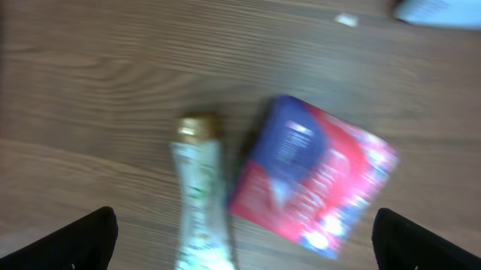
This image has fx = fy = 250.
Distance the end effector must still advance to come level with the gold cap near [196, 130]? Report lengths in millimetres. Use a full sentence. In the pointing direction, the distance still to close between the jaws and the gold cap near [196, 130] is 148mm.
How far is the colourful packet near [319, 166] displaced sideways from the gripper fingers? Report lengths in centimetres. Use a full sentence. Lining my fingers up with the colourful packet near [319, 166] takes a sideways move of 7.3cm to the right.
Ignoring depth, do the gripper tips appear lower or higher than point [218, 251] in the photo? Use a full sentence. In the photo, the gripper tips appear higher than point [218, 251].
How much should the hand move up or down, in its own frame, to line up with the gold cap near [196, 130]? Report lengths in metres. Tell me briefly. It's 0.029m down in the gripper's frame.
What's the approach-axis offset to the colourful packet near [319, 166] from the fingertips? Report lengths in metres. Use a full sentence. The forward distance from the fingertips along the tool axis to the colourful packet near [319, 166] is 0.119m.
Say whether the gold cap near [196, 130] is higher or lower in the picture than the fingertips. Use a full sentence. In the picture, the gold cap near [196, 130] appears higher than the fingertips.
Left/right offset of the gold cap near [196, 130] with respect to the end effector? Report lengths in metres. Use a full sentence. For the fingers to line up with the gold cap near [196, 130], the hand should shift 0.043m to the left.
